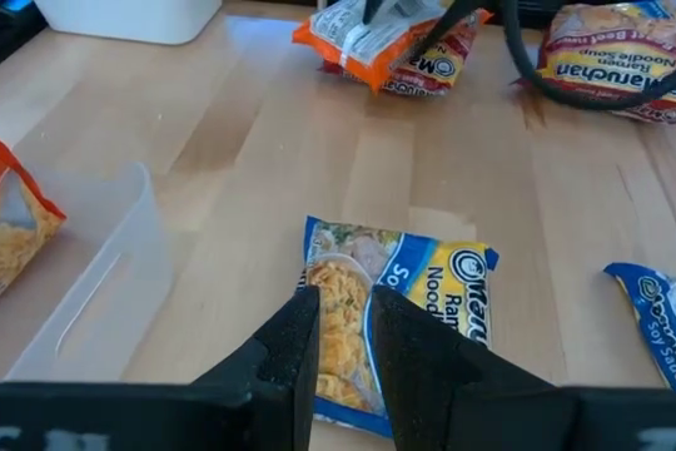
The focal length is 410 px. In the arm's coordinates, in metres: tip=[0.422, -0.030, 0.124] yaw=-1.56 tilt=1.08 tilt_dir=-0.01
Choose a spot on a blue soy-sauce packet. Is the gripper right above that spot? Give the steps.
Blue soy-sauce packet: pixel (342, 328)
Going straight down, the gripper lands at: (320, 437)
Gap right in the image ≈ 0.010 m
Gap up in the image ≈ 0.042 m
Image right, in the arm's axes = (cos(yaw), sin(yaw)) = (cos(-1.56), sin(-1.56)) = (0.011, -1.000)
Image up, in the arm's axes = (-sin(yaw), cos(yaw)) = (1.000, 0.011)
Move = gap right × image right + gap up × image up = 0.010 × (0.011, -1.000) + 0.042 × (1.000, 0.011) = (0.042, -0.010) m
New position = tip + move = (0.422, -0.030) + (0.042, -0.010) = (0.464, -0.040) m
Length of the move = √(0.042² + (-0.010)²) = 0.043 m
Lined up (within 0.02 m)? 0.043 ≥ 0.02, so no
